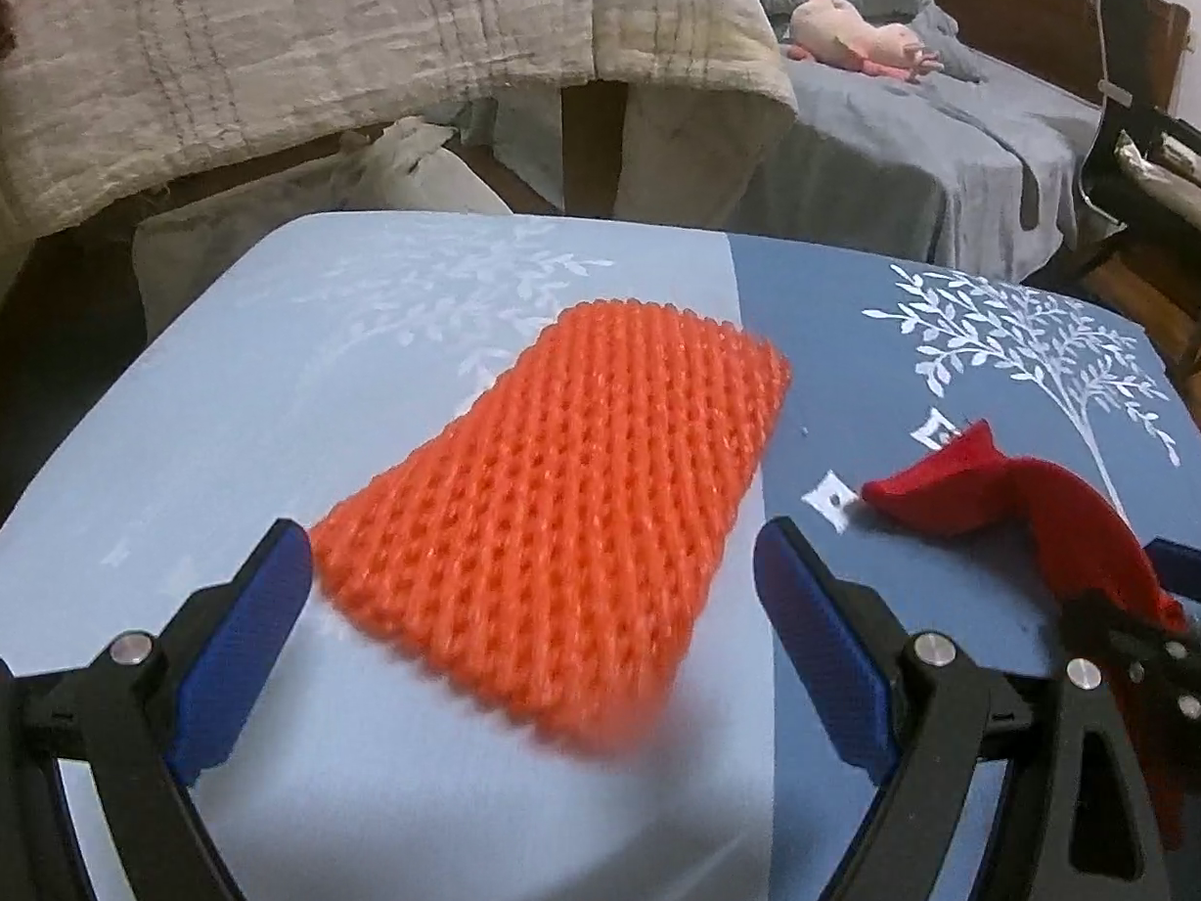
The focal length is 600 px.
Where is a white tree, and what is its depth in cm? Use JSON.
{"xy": [967, 321], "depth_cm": 24.6}
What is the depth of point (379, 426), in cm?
21.1
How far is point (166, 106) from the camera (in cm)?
35.2
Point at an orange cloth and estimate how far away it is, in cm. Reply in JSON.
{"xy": [543, 550], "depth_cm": 14.7}
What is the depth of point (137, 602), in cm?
15.1
